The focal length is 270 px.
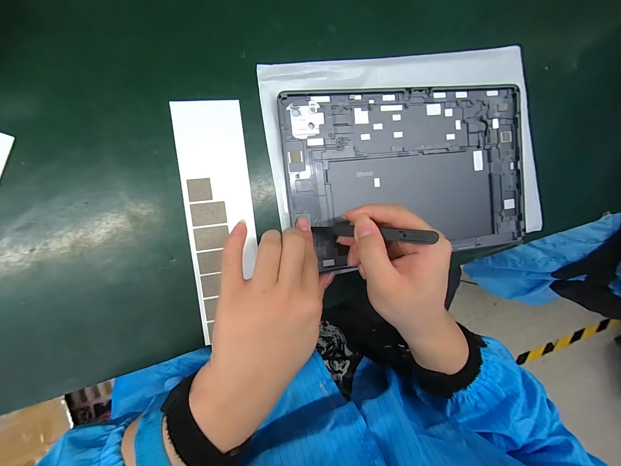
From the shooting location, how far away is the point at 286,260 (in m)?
0.198

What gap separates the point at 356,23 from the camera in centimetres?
25.8

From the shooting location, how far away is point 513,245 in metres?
0.291

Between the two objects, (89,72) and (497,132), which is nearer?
(89,72)

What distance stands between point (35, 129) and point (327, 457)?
0.342m

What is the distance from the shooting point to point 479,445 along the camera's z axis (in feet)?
0.689

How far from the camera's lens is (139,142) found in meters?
0.227

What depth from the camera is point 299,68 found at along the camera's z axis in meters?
0.243

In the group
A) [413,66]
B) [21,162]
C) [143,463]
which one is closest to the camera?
[143,463]

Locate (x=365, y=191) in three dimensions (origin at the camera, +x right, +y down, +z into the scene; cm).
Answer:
(5.5, -4.1, 26.4)

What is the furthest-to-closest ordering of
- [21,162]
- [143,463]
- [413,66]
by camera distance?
[413,66] → [21,162] → [143,463]

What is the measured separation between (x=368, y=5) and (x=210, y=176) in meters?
0.227

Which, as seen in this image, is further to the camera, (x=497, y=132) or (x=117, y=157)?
(x=497, y=132)

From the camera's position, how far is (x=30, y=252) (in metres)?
0.216

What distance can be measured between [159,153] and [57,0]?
0.140m

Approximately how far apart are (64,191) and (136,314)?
0.385 ft

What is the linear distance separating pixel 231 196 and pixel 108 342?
16.5cm

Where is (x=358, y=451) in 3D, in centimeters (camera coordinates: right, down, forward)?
(3.5, 16.1, 19.5)

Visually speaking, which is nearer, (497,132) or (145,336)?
(145,336)

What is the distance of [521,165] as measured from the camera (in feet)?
0.947

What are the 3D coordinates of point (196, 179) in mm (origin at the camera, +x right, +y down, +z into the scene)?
(-101, -47, 236)

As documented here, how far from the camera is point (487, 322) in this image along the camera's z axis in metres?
1.104

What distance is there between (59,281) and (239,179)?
0.173 meters
